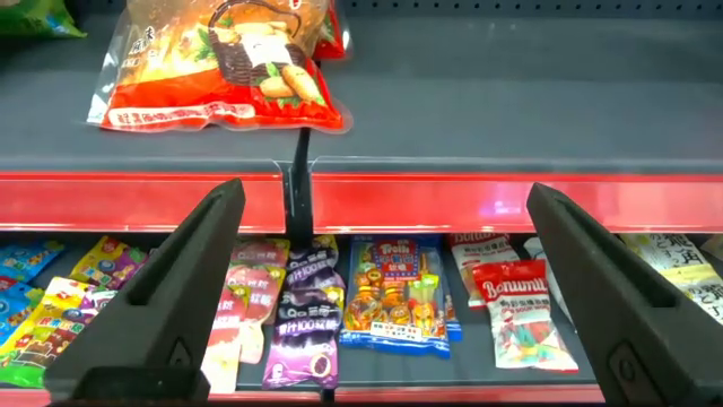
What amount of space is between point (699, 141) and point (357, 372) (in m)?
0.435

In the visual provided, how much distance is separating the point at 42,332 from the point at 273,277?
1.111ft

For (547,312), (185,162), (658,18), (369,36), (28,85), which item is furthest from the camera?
(547,312)

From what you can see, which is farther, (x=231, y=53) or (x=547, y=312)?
(x=547, y=312)

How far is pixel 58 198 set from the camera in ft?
0.763

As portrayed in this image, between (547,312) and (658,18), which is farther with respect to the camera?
(547,312)

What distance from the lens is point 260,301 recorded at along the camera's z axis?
563mm

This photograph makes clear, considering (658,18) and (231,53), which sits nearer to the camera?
(231,53)

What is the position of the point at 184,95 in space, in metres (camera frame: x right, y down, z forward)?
(-0.120, -0.077, 0.250)

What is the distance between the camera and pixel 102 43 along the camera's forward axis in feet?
1.193

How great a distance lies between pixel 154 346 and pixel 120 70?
268 millimetres

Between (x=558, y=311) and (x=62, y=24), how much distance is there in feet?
2.360

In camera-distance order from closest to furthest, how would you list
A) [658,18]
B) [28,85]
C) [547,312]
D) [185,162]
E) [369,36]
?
[185,162] < [28,85] < [369,36] < [658,18] < [547,312]

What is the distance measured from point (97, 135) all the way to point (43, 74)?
13.3 centimetres

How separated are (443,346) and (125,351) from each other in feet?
1.623

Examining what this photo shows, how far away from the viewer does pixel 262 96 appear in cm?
25.1

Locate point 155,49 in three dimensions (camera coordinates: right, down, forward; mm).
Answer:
(-139, -108, 249)

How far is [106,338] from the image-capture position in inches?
2.65

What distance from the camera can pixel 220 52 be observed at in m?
0.240

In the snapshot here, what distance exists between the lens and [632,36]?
1.299 feet

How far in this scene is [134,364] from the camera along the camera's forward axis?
62 millimetres

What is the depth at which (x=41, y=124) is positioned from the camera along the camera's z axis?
10.19 inches

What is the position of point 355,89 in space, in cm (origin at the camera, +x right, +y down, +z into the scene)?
(-0.6, -9.7, 30.1)
